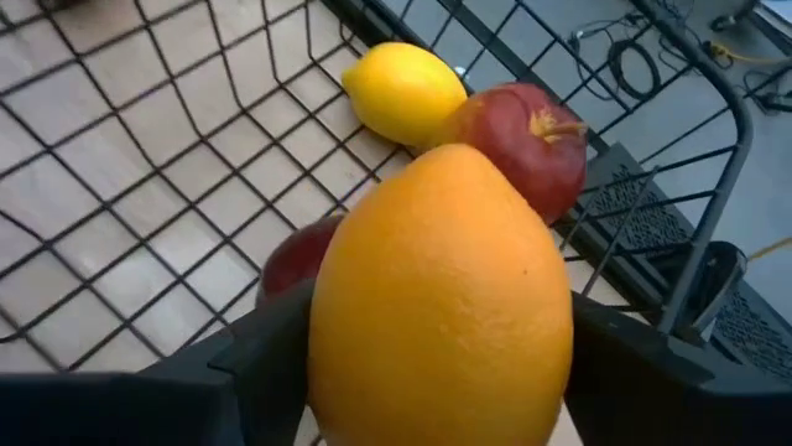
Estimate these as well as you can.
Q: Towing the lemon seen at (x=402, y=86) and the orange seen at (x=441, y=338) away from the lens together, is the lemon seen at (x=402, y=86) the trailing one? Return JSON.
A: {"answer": "no"}
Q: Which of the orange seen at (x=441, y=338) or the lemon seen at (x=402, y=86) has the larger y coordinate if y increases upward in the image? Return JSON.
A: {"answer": "the lemon"}
